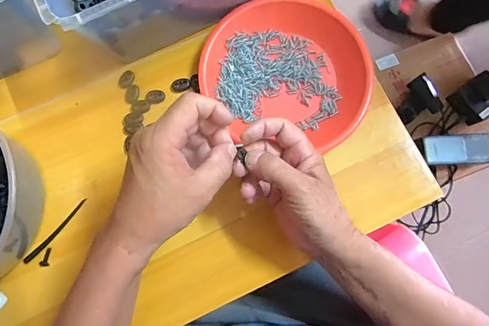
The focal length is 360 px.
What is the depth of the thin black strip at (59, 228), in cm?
40.2
